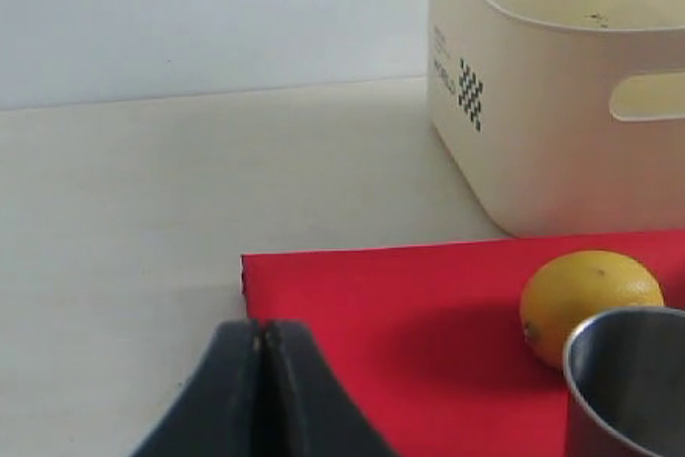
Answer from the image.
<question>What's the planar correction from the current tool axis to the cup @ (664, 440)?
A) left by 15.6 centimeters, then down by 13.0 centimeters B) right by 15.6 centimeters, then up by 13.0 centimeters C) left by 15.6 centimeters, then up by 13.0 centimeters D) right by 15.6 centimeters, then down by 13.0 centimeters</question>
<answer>D</answer>
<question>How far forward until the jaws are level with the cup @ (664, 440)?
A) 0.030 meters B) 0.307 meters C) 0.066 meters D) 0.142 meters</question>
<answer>D</answer>
